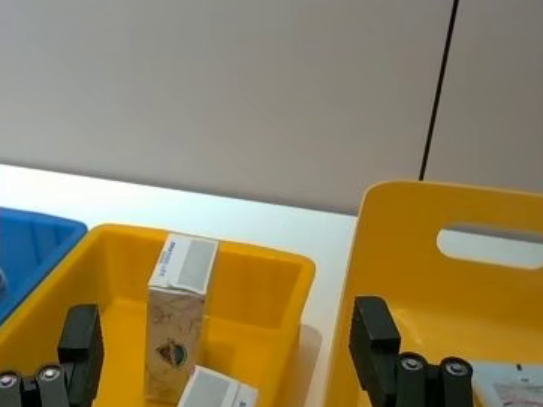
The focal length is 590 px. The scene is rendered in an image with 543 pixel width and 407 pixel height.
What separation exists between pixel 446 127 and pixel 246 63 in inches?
7.31

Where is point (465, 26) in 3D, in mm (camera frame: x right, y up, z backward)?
(151, 138, -493)

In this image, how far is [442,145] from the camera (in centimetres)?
54.6

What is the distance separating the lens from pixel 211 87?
0.57m

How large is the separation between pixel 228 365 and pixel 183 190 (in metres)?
0.27

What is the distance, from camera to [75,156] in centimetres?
64.5

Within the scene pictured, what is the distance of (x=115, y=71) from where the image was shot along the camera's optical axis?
0.58 metres

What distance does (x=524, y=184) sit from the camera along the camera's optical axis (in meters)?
0.55

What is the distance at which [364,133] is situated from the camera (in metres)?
0.56

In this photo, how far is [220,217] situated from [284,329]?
9.50 inches

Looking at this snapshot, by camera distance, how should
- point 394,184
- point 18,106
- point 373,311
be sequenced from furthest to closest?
point 18,106, point 394,184, point 373,311

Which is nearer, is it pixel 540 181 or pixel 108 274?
pixel 108 274

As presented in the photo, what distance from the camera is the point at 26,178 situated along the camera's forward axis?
2.092 ft

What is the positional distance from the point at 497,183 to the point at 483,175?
14 mm

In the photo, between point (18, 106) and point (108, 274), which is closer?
point (108, 274)

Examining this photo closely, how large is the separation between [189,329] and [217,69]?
0.981ft

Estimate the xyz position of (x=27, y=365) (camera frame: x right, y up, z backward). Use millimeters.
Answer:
(-157, -104, -356)

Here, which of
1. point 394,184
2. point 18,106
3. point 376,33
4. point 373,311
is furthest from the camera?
point 18,106

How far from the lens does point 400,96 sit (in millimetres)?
532

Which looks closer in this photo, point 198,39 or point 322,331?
point 322,331

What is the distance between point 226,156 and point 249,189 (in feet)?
0.14

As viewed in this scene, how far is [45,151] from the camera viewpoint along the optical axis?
65.0 centimetres

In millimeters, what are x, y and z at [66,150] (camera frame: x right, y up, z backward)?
(-229, 60, -643)
